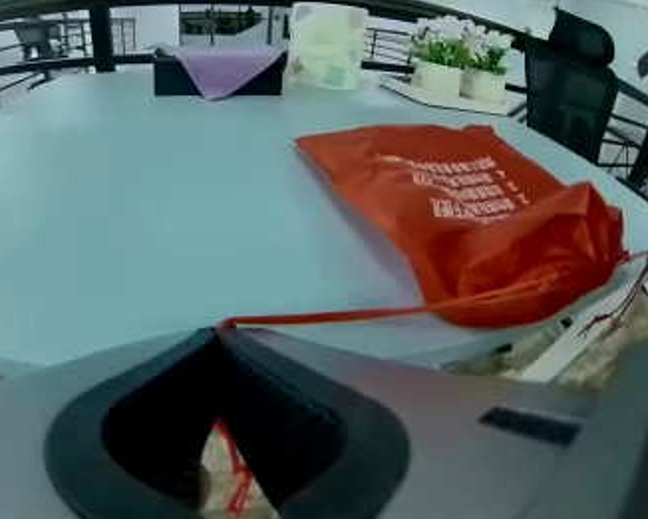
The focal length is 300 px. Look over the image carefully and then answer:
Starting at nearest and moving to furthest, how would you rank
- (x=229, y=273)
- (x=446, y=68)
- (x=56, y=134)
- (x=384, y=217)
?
(x=229, y=273) → (x=384, y=217) → (x=56, y=134) → (x=446, y=68)

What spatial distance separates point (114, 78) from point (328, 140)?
1.928 feet

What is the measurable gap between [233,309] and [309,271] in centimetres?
5.6

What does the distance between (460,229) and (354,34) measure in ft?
1.868

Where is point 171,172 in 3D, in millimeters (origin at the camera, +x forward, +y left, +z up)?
(245, 138, 79)

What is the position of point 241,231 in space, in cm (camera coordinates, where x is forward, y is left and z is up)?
(20.9, 5.7, 1.9)

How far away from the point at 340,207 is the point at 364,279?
0.079 meters

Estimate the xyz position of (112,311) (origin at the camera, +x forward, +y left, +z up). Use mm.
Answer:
(135, 108, -34)

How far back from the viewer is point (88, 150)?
24.0 cm

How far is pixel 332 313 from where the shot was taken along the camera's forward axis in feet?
0.583

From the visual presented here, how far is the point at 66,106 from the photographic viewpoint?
324mm

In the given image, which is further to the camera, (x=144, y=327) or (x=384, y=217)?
(x=384, y=217)

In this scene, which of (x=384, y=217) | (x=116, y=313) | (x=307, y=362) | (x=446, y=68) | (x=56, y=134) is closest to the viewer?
(x=307, y=362)

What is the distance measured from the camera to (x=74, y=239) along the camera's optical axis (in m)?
0.157

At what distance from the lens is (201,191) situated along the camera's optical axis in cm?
23.3

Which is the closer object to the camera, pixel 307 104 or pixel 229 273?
pixel 229 273

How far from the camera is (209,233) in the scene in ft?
0.651

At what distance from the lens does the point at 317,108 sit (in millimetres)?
484

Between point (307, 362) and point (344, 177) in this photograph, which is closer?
point (307, 362)

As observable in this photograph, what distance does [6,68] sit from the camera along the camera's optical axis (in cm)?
45.1

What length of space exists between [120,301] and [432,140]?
1.056 ft

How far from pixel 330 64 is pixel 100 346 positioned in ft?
2.196

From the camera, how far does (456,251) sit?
0.203m
